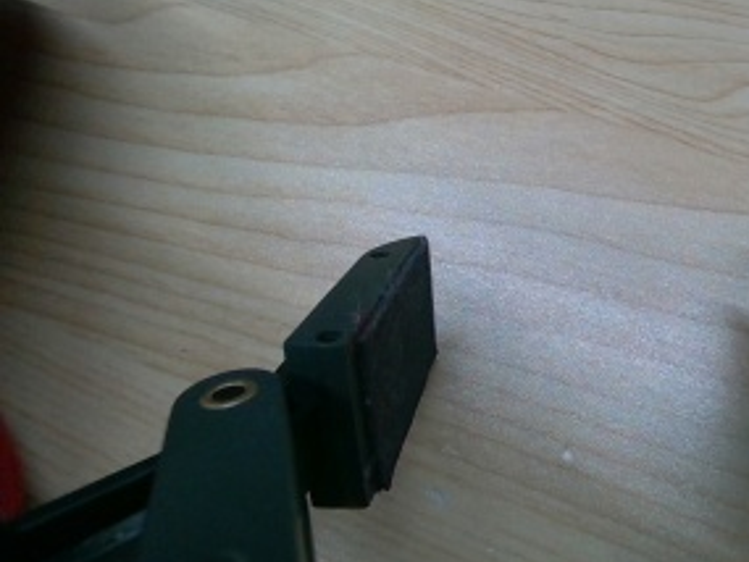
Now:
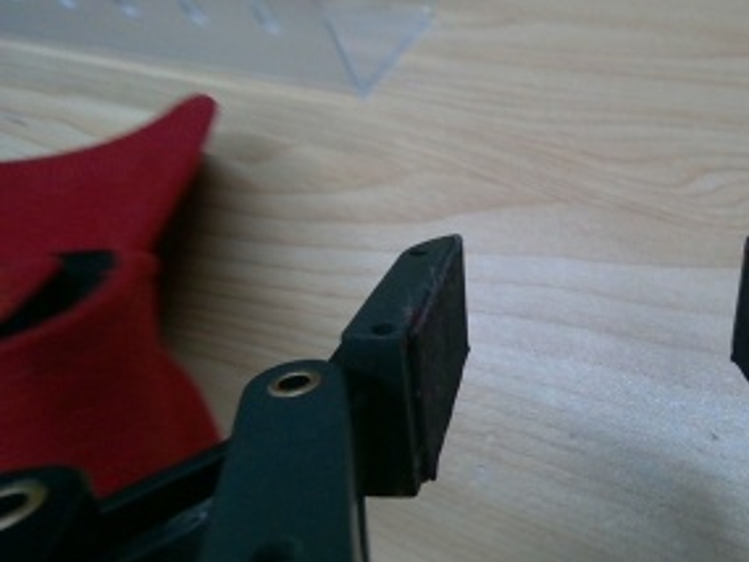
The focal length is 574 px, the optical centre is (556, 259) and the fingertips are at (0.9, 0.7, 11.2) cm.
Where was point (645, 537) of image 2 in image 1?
out of view
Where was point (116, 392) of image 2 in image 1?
out of view
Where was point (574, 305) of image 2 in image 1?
[568, 257]
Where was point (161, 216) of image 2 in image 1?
out of view
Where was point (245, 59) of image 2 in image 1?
out of view
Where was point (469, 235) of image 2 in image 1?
[422, 147]
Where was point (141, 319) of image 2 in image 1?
out of view
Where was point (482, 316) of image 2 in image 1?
[438, 267]
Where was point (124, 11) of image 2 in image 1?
out of view
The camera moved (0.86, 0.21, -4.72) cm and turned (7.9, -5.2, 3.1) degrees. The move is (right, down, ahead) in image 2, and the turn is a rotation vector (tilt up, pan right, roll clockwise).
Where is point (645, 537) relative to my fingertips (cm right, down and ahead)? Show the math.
In image 1: out of view, so can't triangulate
Estimated depth ≈ 12.6 cm
Right of the camera = (x - centre x) * depth / focal length = (645 - 556) * 12.6 / 574 = 2.0 cm
Down from the camera = (y - centre y) * depth / focal length = (537 - 259) * 12.6 / 574 = 6.1 cm
From the fingertips = (right, down, depth) - fingertips = (2.0, 6.1, 12.6) - (0.9, 0.7, 11.2) = (1.1, 5.4, 1.4) cm
Is that point where the fingertips would close? no
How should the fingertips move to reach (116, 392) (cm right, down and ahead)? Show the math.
In image 1: out of view, so can't triangulate
Estimated depth ≈ 12.0 cm
Right of the camera = (x - centre x) * depth / focal length = (116 - 556) * 12.0 / 574 = -9.2 cm
Down from the camera = (y - centre y) * depth / focal length = (392 - 259) * 12.0 / 574 = 2.8 cm
From the fingertips = (right, down, depth) - fingertips = (-9.2, 2.8, 12.0) - (0.9, 0.7, 11.2) = (-10.1, 2.1, 0.8) cm
Is that point where the fingertips would close? no
